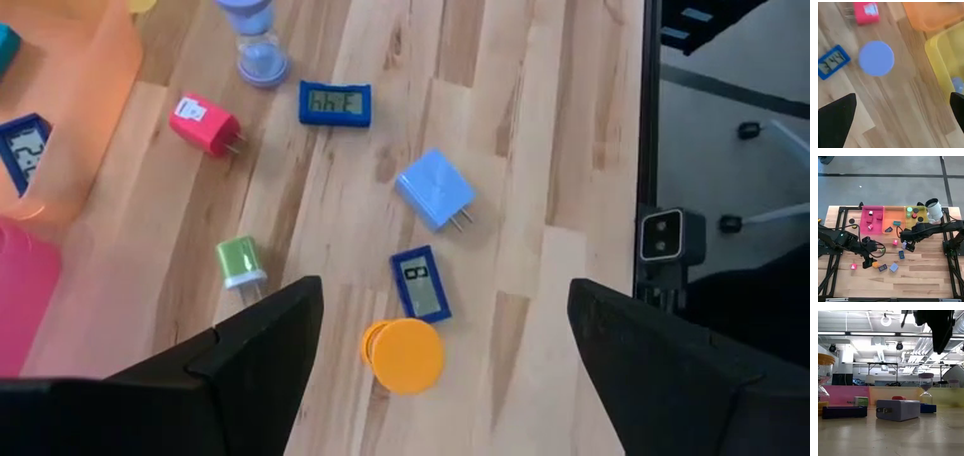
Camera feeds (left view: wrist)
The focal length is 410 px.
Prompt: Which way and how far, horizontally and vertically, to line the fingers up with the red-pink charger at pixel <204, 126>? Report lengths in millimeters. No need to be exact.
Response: 168 mm to the left, 25 mm up

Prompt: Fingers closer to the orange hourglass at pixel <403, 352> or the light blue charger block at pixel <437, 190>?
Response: the orange hourglass

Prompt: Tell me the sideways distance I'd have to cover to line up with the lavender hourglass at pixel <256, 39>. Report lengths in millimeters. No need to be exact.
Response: 127 mm to the left

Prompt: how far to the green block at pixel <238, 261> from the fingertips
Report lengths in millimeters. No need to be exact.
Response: 236 mm

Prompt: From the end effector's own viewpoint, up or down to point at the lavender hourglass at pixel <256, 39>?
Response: up

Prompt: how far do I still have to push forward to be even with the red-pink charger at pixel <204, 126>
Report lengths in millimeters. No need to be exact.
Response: 227 mm

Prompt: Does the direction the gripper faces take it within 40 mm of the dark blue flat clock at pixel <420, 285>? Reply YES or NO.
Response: NO

